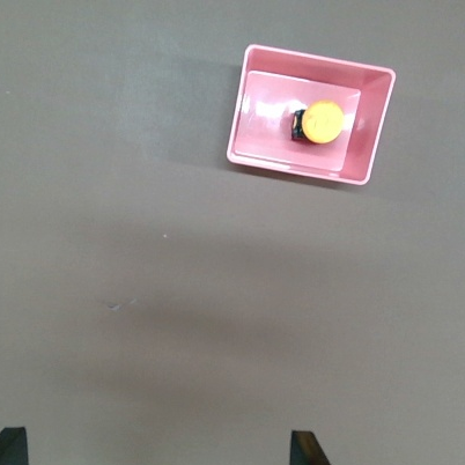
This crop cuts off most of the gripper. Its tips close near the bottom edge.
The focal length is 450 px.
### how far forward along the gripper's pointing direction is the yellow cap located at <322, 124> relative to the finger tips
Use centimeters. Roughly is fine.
Close to 28cm.

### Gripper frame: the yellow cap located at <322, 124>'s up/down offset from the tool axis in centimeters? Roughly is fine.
About 17cm up.

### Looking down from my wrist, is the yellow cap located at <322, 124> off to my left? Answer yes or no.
No

